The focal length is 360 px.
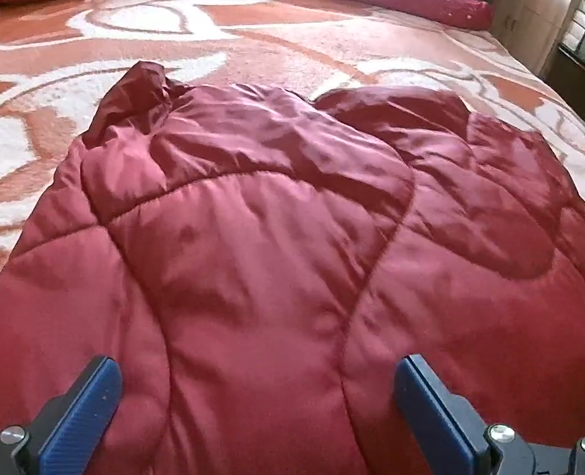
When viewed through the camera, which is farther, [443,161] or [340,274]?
[443,161]

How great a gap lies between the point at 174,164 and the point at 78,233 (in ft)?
0.21

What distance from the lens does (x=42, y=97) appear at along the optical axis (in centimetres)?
37.2

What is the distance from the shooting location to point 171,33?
21.17 inches

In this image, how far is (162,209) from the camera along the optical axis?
155 millimetres

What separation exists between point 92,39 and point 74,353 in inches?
24.57

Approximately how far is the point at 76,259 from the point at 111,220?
2.6 centimetres

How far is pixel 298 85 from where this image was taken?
458 millimetres

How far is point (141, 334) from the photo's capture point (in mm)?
116

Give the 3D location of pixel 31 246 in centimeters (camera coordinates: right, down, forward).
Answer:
(-11.5, 0.3, 12.9)

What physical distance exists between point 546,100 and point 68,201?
1.00 m

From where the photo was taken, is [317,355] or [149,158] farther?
[149,158]

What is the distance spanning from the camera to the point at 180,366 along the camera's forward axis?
0.11 meters

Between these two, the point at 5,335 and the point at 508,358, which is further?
the point at 508,358

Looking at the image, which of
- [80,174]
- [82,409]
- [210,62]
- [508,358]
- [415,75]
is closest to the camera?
[82,409]

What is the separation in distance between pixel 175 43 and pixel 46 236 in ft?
1.61

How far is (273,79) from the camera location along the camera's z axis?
460 millimetres

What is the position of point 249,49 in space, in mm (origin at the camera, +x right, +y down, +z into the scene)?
(-61, -301, 517)

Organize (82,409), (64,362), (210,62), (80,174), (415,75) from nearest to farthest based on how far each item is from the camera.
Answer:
1. (82,409)
2. (64,362)
3. (80,174)
4. (210,62)
5. (415,75)

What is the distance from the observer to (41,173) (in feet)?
0.94

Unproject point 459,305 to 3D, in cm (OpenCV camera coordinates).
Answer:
(7.1, 2.7, 13.8)

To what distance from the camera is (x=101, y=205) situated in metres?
0.15

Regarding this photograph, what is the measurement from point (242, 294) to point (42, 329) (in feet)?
0.26
